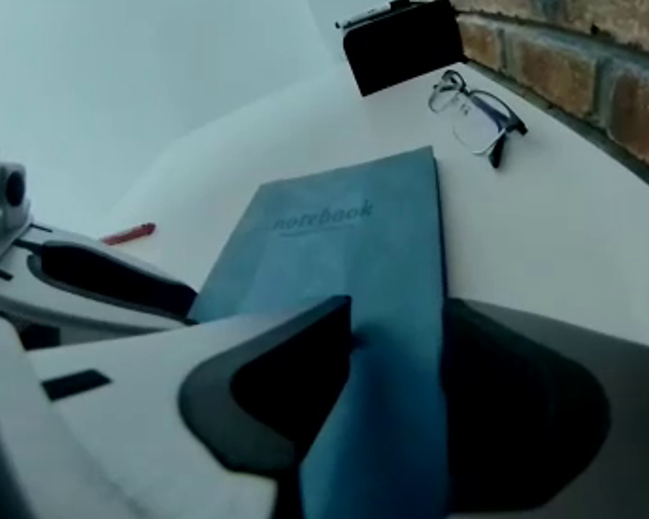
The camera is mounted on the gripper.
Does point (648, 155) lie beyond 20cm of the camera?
No
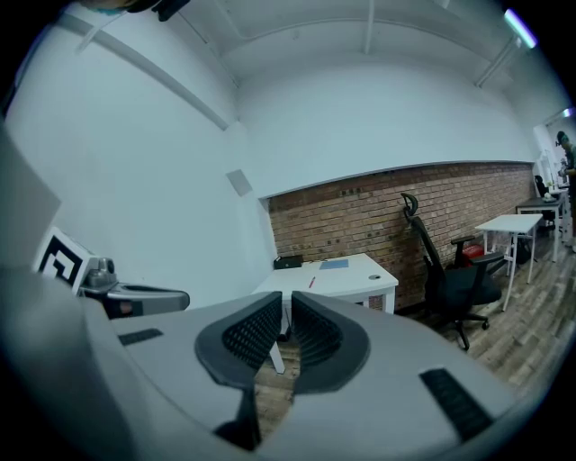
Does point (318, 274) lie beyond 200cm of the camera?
No
